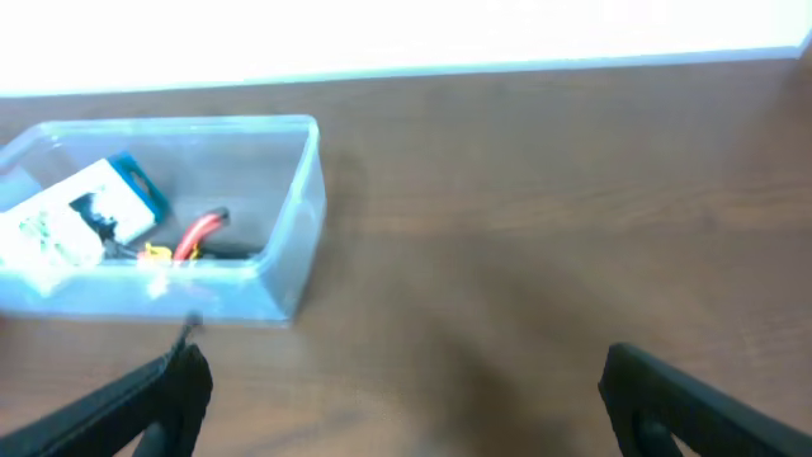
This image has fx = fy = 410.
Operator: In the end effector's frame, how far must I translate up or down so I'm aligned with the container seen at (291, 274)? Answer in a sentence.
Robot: It's 121 mm down in the gripper's frame.
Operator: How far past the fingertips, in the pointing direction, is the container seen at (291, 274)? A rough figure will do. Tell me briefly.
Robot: Estimated 245 mm.
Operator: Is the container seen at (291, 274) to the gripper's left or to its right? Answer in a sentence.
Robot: That's left.
